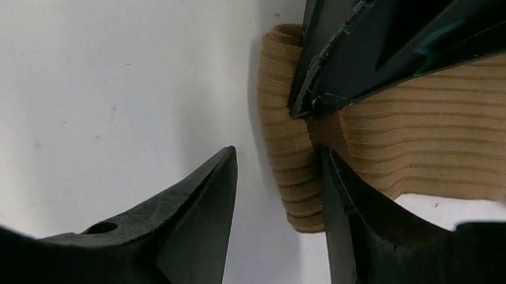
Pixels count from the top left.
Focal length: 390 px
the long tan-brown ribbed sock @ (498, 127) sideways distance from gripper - right: 104 millimeters
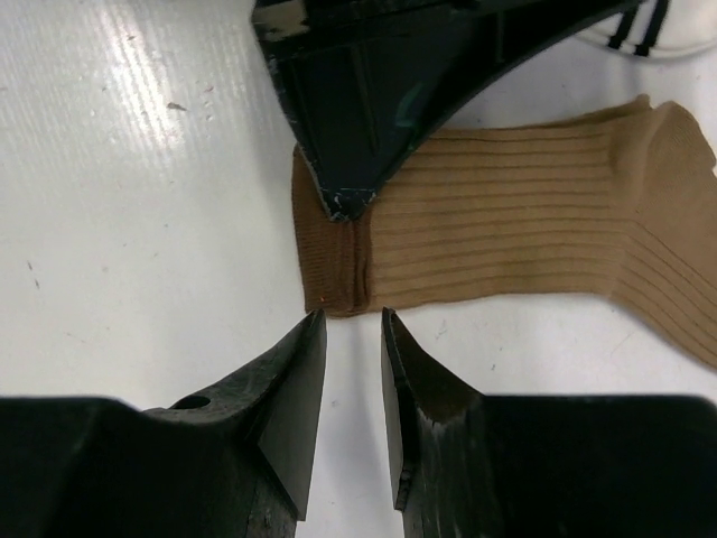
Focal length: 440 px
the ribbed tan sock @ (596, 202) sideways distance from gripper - right: 114 millimeters
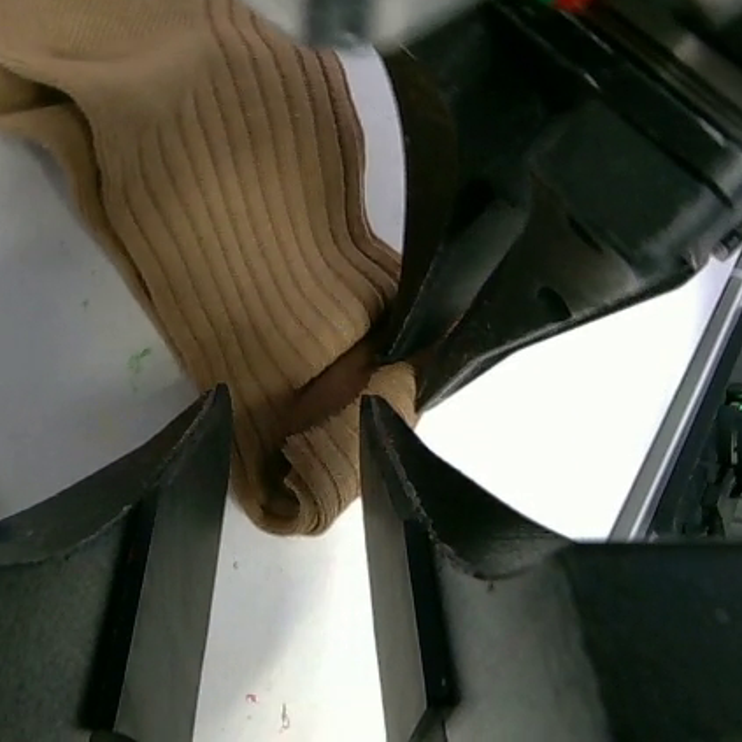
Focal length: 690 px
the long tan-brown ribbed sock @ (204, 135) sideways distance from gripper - left: 22 millimeters
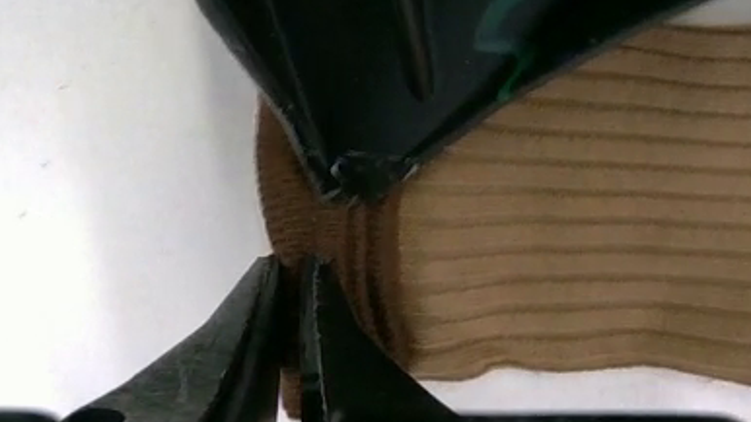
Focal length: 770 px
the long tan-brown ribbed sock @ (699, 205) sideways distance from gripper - right: 85 millimeters
